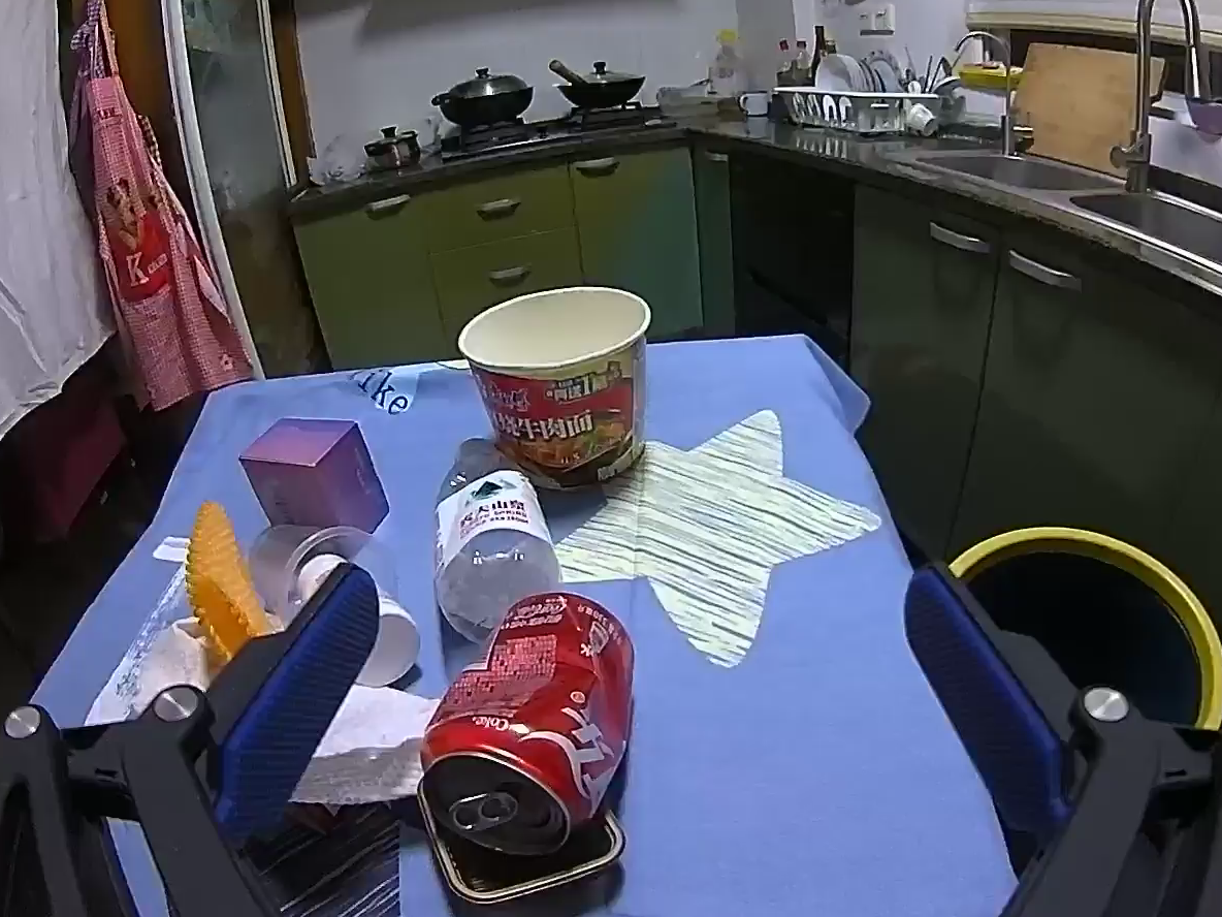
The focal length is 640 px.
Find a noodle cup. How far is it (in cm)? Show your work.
Location: (558, 388)
Endpoints: (477, 386), (643, 386)
Span in pixels = 643 - 477 = 166 px
True span: about 11.1 cm
Distance from the camera = focal length * true span / span in pixels = 640 * 11.1 / 166 = 42.8 cm
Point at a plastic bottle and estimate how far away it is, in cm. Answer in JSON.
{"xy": [494, 540], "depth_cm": 30.9}
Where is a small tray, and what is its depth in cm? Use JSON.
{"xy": [534, 868], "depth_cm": 18.7}
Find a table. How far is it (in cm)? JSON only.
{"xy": [803, 746], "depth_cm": 25.4}
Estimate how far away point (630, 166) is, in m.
1.892
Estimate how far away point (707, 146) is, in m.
1.789
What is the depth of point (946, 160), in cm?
109.7
